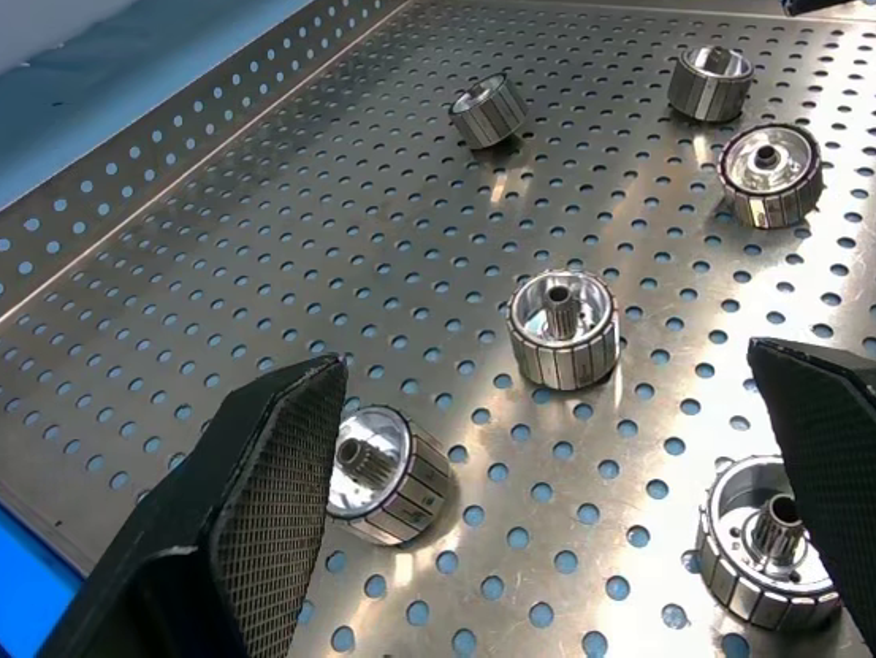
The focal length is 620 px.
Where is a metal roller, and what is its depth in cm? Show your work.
Pixel: (713, 78)
Endpoints: (673, 71), (745, 95)
Apparent size = sqrt((745 - 673)**2 + (95 - 71)**2) = 76 px
Physical size ~ 3.5 cm
Distance from the camera = focal length * physical size / apparent size = 620 * 3.5 / 76 = 28.6 cm
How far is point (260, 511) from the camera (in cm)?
7.0
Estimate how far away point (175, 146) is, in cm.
34.0
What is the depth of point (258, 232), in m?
0.300
